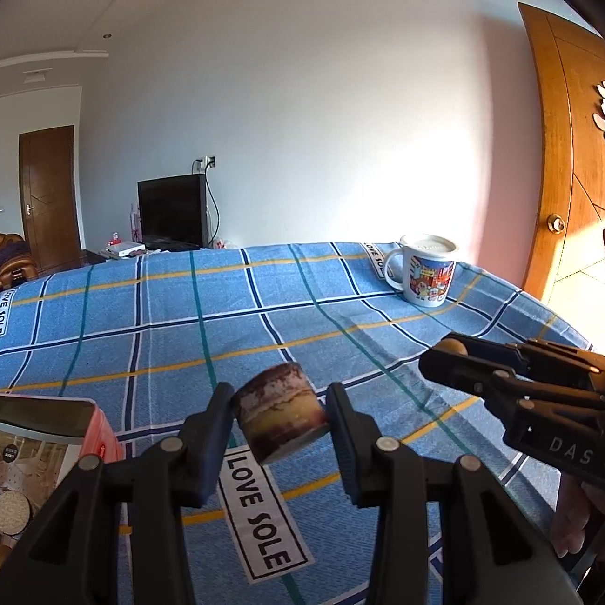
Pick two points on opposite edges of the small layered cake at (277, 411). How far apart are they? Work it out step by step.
Real size ≈ 3.0 cm
Endpoints: (242, 431), (313, 392)
Size in pixels = √((313 − 242)² + (431 − 392)²) = 81 px
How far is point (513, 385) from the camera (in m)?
0.087
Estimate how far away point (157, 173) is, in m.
1.873
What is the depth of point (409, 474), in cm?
6.3
